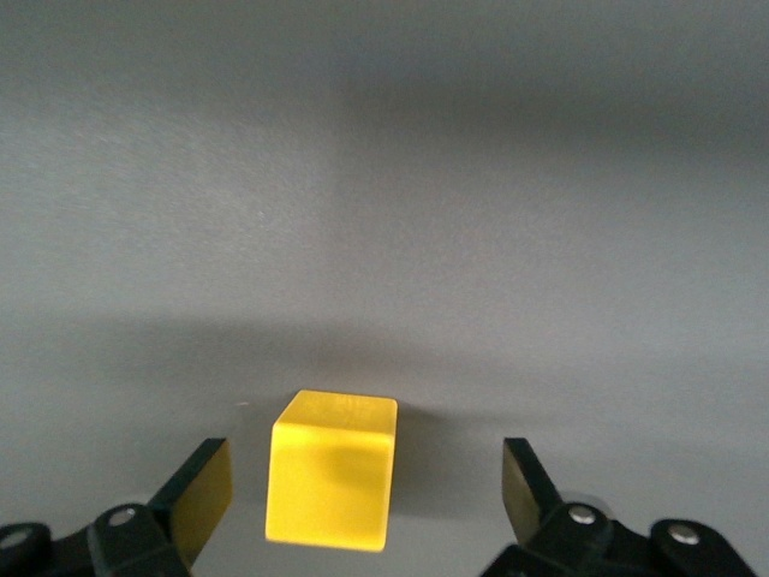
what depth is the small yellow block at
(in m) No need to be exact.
0.18
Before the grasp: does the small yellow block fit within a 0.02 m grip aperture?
no
